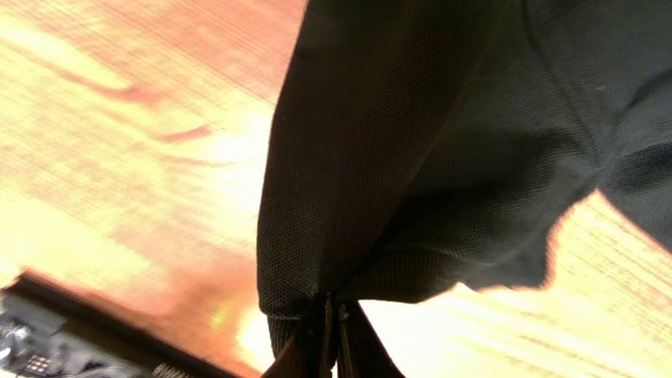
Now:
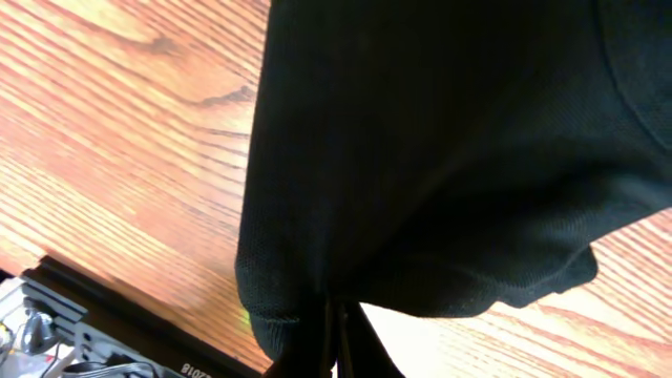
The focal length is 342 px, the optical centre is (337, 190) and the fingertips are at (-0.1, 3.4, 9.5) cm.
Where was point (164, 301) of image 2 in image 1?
[136, 311]
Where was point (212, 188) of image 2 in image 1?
[180, 206]
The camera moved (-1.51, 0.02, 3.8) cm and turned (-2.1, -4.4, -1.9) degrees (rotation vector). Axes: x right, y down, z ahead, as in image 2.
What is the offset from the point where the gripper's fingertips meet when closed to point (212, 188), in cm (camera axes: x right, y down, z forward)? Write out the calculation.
In image 1: (180, 206)
Lens distortion: small
With the camera's turn undone = (180, 206) rotated by (2.1, 4.4, 1.9) degrees = (211, 189)
Parallax in x = 211 - 212 = -1 px, too small to triangulate
Depth by eye: about 17.3 cm
Right of the camera = (x - centre x) * depth / focal length = (212 - 337) * 17.3 / 342 = -6.3 cm
Down from the camera = (y - centre y) * depth / focal length = (188 - 190) * 17.3 / 342 = -0.1 cm
Offset = (right, down, depth) - fingertips = (-6.3, -0.1, 17.3) - (-0.1, 3.4, 9.5) = (-6.2, -3.5, 7.8) cm
If I closed now, would that point be between the fingertips? no
